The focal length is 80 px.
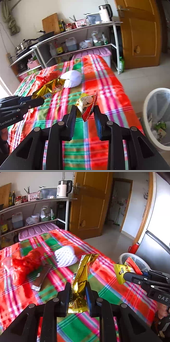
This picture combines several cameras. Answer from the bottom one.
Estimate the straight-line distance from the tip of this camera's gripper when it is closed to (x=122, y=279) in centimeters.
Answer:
9.6

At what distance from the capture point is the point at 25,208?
770 mm

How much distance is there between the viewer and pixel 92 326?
116 millimetres

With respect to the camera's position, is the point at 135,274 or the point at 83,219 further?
the point at 83,219

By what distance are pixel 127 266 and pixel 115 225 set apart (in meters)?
3.426

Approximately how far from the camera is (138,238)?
1084 millimetres

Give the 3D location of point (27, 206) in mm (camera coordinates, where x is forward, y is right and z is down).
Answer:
(771, -800, -763)

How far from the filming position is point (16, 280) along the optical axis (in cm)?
13.4

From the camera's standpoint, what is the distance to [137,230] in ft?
6.460

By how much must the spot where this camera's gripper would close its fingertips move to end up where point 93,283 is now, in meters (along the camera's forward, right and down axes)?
(0.074, 0.034, 0.025)

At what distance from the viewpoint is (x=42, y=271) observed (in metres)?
0.192

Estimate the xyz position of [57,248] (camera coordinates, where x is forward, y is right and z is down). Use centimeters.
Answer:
(29.4, -10.3, -3.2)

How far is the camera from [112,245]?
61.10 inches

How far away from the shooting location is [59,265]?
0.680ft

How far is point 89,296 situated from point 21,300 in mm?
164

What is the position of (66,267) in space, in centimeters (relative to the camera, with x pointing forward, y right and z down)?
(22.6, -5.2, 3.1)

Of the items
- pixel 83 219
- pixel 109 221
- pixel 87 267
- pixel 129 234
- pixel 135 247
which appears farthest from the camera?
pixel 109 221

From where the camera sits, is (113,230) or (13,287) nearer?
(13,287)

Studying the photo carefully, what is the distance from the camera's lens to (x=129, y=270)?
0.492 ft

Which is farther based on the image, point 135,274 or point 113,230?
point 113,230

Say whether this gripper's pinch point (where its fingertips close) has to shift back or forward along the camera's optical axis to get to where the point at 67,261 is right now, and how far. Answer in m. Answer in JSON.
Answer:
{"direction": "forward", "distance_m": 0.068}

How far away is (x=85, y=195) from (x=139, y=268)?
122.5cm

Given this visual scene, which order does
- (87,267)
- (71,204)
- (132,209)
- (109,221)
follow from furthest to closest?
(109,221), (132,209), (71,204), (87,267)

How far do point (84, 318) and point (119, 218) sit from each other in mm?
4058

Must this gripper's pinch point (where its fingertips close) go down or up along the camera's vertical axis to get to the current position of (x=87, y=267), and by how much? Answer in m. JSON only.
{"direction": "up", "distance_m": 0.029}

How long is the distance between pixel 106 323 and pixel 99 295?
0.142 metres

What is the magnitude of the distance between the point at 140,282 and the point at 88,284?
101 mm
